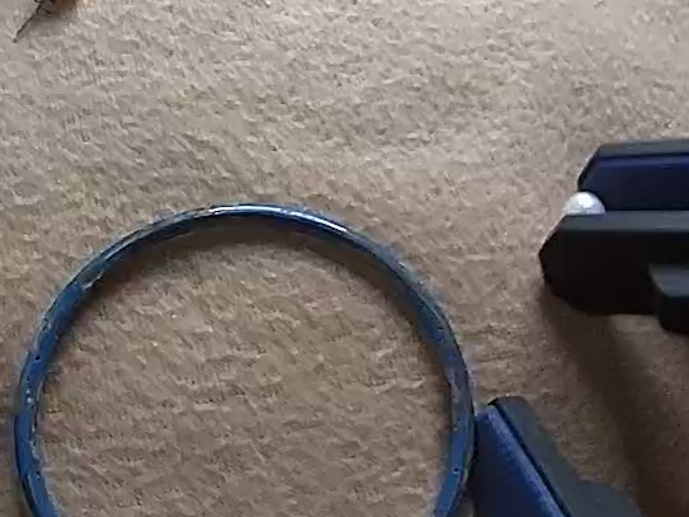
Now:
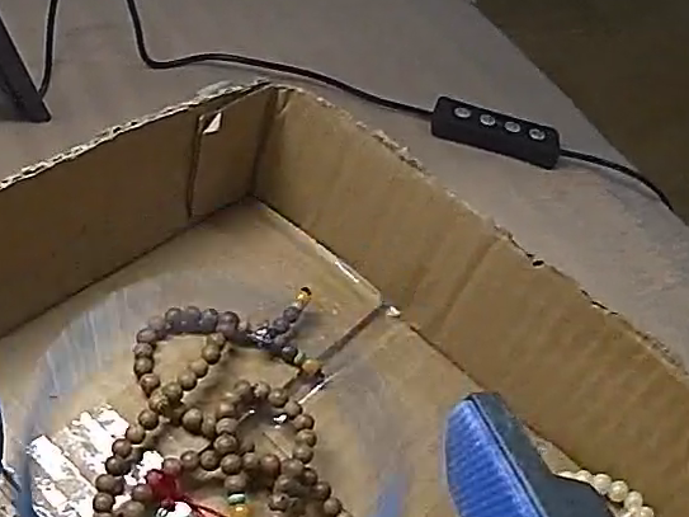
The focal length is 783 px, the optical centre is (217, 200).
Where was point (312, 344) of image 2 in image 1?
out of view
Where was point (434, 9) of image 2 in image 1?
out of view
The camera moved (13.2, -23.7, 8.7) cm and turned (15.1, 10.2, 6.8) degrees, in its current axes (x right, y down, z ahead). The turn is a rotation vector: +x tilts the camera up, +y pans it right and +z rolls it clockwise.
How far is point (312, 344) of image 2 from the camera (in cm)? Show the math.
In image 1: out of view, so can't triangulate
Depth ≈ 27.6 cm
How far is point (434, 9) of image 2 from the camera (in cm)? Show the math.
In image 1: out of view, so can't triangulate
Depth ≈ 48.6 cm
